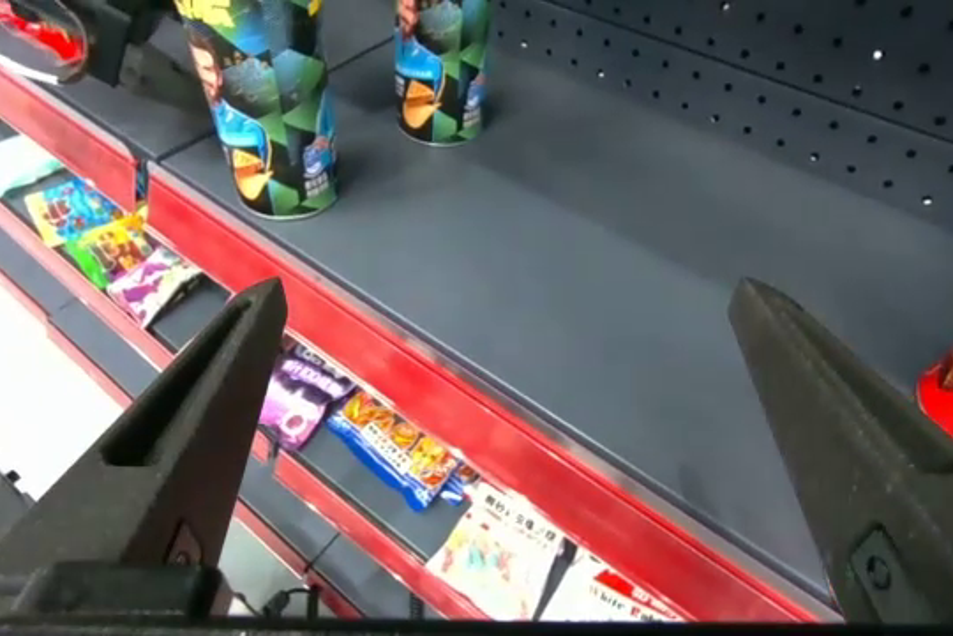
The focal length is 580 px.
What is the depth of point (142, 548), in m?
0.07
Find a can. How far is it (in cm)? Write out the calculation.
Pixel: (456, 94)
Opposite edges: (396, 72), (484, 72)
Apparent span = 484 - 396 = 88 px
Real span: about 5.8 cm
Distance from the camera = focal length * real span / apparent span = 580 * 5.8 / 88 = 38.2 cm
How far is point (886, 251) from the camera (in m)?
0.37
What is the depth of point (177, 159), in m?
0.39
